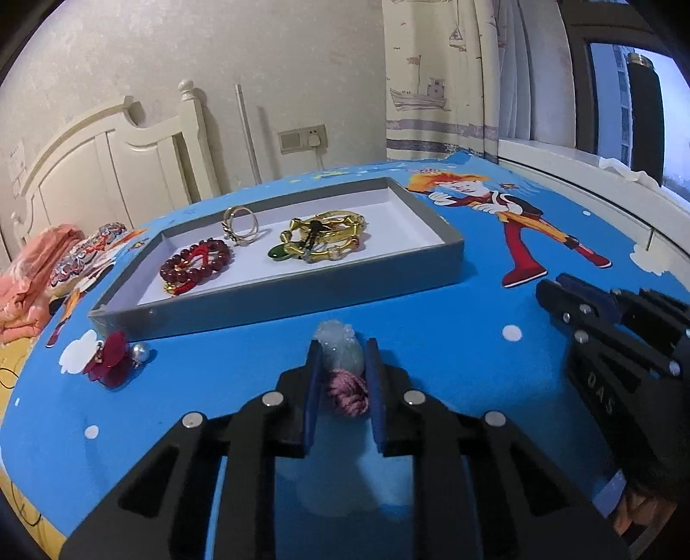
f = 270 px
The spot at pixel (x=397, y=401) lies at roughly 77 millimetres from the camera.
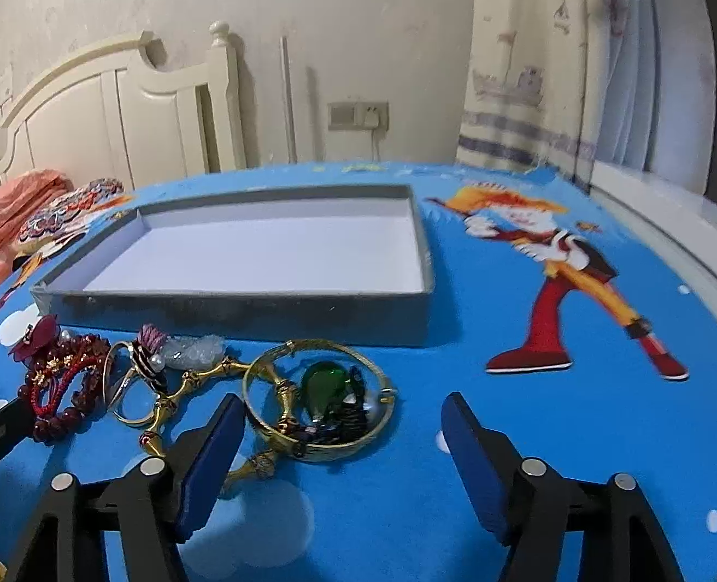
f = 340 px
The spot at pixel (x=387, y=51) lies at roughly 785 millimetres from the camera.
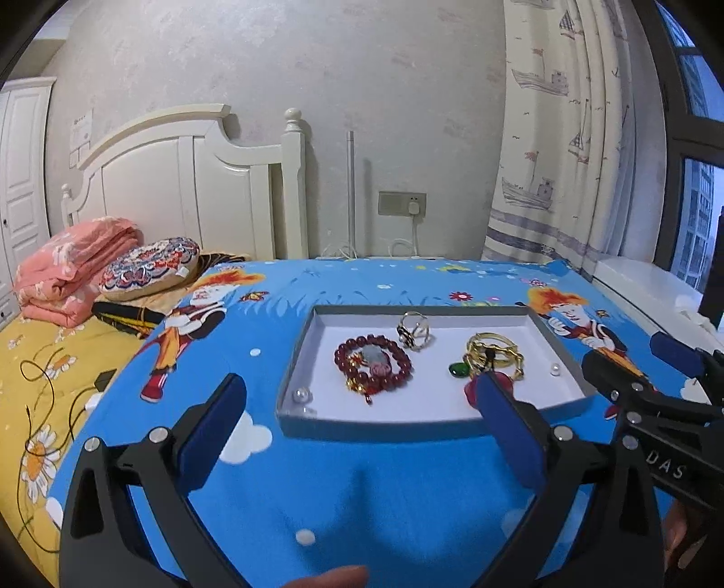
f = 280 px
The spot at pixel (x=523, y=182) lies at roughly 637 millimetres from the camera.
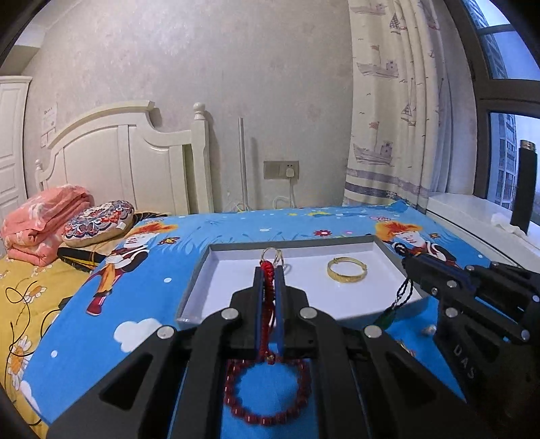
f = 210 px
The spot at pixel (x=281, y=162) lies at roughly 1002 millimetres from the camera.
